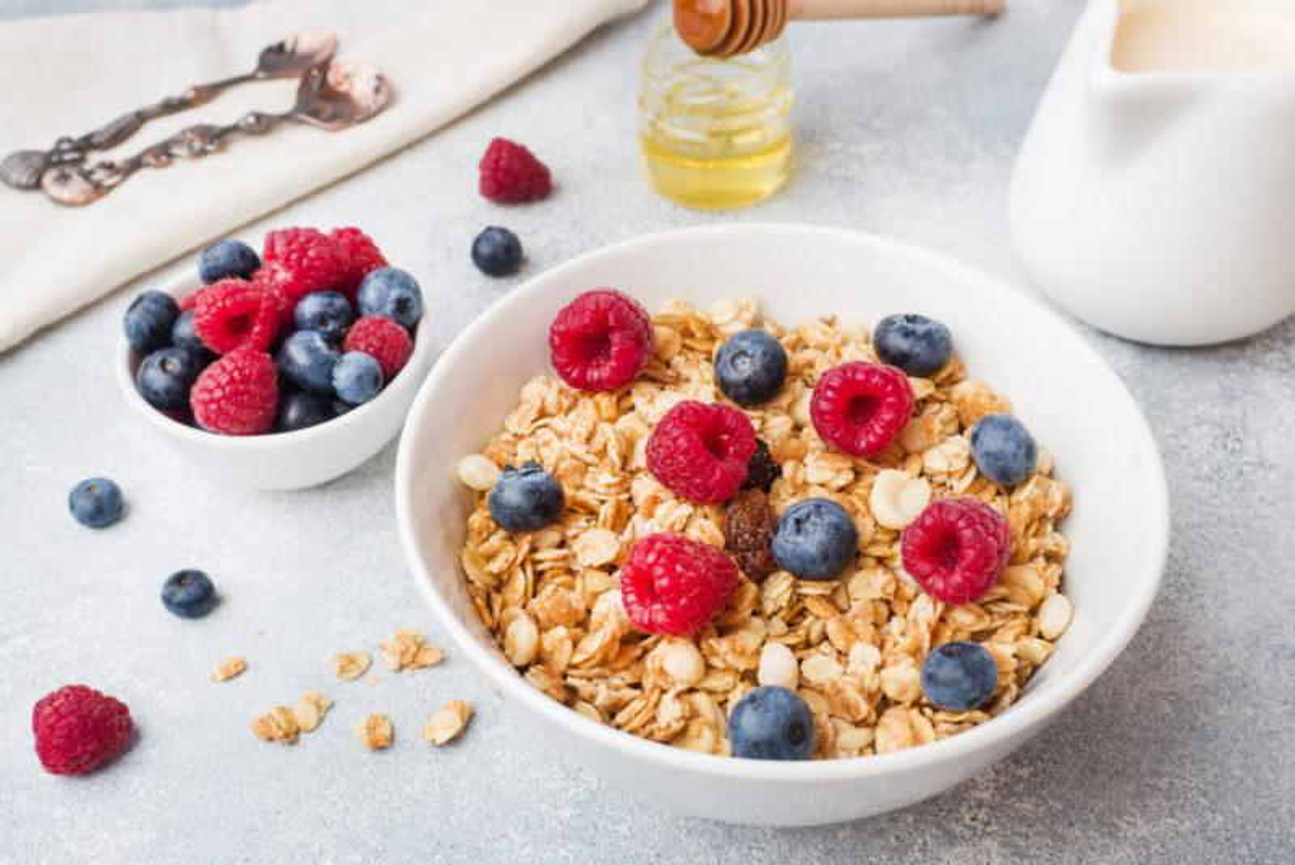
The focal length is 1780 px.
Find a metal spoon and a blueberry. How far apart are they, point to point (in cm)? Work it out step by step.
Metal spoon: pixel (313, 107), depth ≈ 51.6 cm
Blueberry: pixel (913, 344), depth ≈ 37.2 cm
Difference in the image plane ≈ 17.0 cm
Depth difference = 51.6 − 37.2 = 14.4 cm
Straight-line distance = √(difference in the image plane² + depth difference²) = √(17.0² + 14.4²) = 22.3 cm
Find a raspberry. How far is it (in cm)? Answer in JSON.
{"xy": [675, 583], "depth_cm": 32.9}
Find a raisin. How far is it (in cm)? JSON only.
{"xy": [751, 533], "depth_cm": 35.1}
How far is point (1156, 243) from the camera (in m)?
0.416
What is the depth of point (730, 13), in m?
0.450
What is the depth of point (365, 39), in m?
0.546
